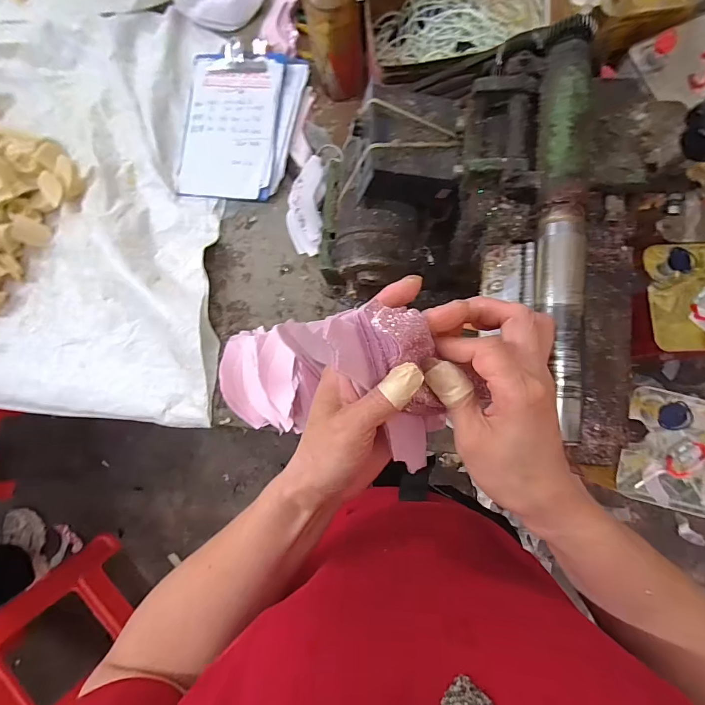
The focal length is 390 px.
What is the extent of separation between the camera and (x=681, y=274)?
2.816ft

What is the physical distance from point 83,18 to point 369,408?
81.4cm

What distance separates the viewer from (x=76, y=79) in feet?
2.082

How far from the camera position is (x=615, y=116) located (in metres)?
0.339

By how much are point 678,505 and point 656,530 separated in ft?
1.409

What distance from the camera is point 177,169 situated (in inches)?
23.84

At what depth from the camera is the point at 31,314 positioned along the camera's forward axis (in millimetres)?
613

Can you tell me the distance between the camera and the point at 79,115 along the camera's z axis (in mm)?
631

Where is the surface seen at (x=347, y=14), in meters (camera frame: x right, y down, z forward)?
(-0.006, -0.410, 0.472)

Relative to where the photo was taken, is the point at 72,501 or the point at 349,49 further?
the point at 72,501

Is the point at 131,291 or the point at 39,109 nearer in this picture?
the point at 131,291

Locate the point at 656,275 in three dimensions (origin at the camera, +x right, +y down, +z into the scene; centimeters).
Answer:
(67.7, -17.3, 86.6)

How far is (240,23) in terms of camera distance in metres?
0.620

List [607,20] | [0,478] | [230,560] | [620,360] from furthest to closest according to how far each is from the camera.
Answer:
[0,478] > [607,20] > [620,360] > [230,560]

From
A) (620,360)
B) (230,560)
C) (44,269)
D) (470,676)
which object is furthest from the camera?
(44,269)

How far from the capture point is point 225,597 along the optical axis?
0.242 metres

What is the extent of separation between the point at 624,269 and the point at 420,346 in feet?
0.734

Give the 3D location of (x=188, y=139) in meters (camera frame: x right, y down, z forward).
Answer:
(-0.255, -0.330, 0.605)

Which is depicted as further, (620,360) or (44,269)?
(44,269)

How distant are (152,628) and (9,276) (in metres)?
0.603

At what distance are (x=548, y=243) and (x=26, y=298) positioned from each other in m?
0.732

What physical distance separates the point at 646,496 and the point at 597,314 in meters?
0.743

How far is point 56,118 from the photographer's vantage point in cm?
64.8
